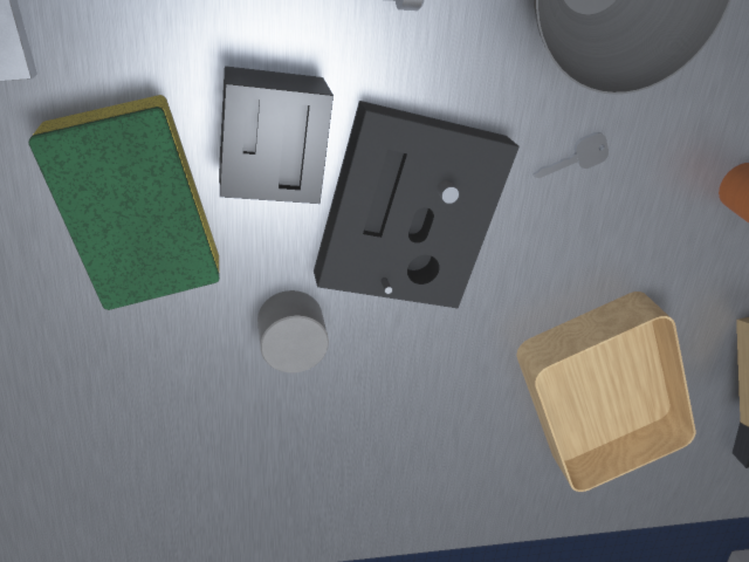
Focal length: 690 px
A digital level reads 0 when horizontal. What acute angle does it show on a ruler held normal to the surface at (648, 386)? 90°
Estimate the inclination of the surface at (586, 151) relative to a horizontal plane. 0°
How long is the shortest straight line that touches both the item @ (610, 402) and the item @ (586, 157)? 12.0 centimetres
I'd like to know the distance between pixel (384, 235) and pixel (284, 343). 9.8 centimetres
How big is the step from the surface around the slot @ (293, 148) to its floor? 0.7 centimetres
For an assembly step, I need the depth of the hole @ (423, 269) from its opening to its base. 2.1 centimetres
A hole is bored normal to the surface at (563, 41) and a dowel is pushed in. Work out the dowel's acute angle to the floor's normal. 53°
